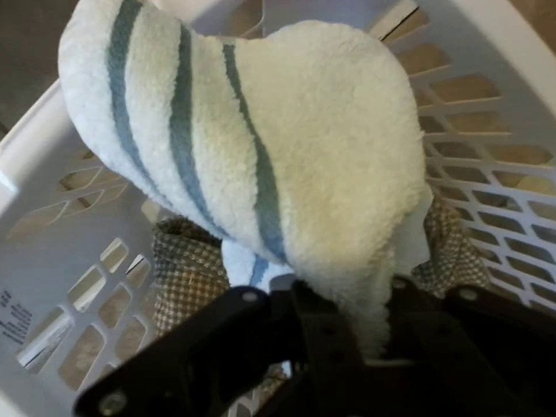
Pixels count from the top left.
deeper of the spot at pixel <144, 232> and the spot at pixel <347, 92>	The spot at pixel <144, 232>.
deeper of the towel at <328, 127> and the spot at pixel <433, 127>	The spot at pixel <433, 127>.
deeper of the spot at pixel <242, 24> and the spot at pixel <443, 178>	The spot at pixel <443, 178>.
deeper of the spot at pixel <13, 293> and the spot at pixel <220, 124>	The spot at pixel <13, 293>.
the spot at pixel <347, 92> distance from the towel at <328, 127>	13 millimetres.
